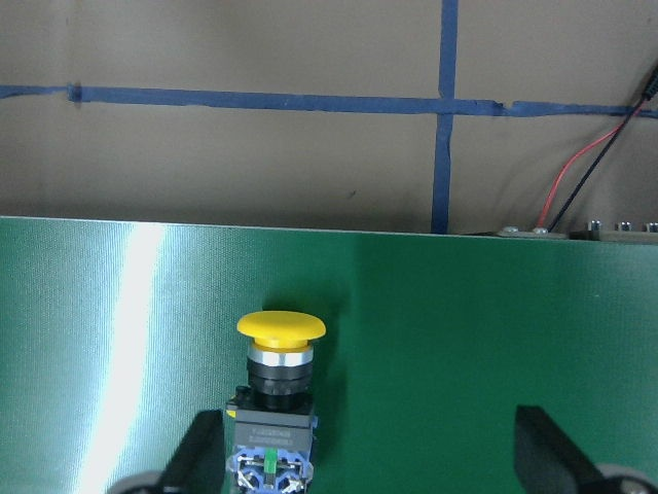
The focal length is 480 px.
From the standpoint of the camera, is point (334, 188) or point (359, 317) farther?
point (334, 188)

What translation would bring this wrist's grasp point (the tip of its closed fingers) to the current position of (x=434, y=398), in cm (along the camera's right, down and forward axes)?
(3.7, 1.5, 6.9)

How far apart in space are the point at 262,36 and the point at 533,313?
0.229 m

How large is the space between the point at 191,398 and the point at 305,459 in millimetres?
66

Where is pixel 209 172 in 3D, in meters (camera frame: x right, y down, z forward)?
(-0.080, -0.045, 0.302)

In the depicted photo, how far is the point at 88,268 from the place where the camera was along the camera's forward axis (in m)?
0.232

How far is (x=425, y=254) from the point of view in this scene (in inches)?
8.99

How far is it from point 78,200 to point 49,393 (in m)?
0.126

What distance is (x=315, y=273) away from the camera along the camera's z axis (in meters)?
0.230

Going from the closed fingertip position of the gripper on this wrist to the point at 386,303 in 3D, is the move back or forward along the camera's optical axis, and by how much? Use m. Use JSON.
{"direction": "forward", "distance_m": 0.070}

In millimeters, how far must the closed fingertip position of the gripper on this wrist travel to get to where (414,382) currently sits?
75

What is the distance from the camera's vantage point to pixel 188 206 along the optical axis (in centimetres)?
30.2

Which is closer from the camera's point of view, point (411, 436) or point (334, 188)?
point (411, 436)

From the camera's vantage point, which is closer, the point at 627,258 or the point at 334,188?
the point at 627,258

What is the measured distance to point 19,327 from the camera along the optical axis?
0.233m

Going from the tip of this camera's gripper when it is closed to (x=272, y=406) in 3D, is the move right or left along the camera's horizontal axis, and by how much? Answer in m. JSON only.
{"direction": "left", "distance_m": 0.038}

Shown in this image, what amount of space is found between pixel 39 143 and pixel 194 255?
158 mm

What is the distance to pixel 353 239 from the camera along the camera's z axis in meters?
0.229

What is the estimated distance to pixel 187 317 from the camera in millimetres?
231

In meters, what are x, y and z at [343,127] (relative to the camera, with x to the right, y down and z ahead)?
(0.005, -0.074, 0.300)

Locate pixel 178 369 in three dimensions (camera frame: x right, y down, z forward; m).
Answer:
(-0.076, 0.061, 0.231)

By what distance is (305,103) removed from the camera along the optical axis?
0.986 feet

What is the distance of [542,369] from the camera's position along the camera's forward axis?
228 mm

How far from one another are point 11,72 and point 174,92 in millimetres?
107

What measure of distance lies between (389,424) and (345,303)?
0.062 m
